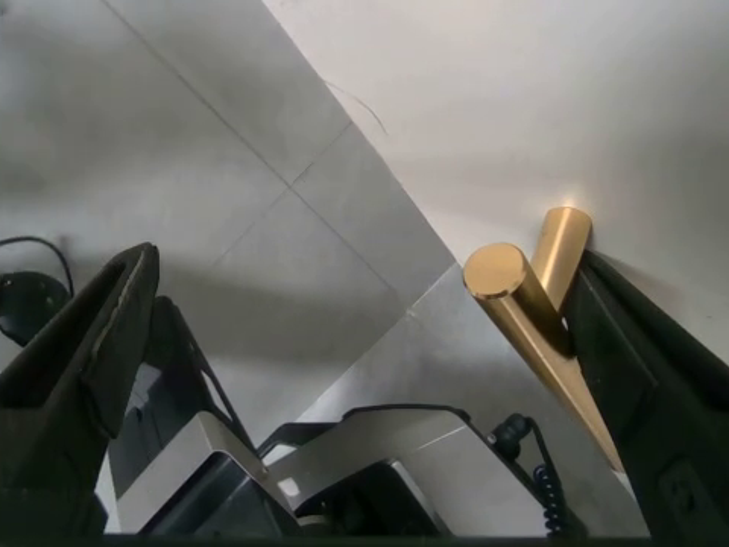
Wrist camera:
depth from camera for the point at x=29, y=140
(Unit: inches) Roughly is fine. 24 in.
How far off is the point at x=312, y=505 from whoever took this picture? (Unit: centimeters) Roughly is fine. 73 cm.
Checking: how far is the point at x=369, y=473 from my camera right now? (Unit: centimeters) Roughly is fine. 74 cm.
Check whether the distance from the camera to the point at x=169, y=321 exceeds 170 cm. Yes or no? No.
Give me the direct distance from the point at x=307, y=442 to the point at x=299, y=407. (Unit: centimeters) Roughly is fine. 38 cm.
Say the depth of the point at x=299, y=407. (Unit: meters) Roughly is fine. 1.17 m.
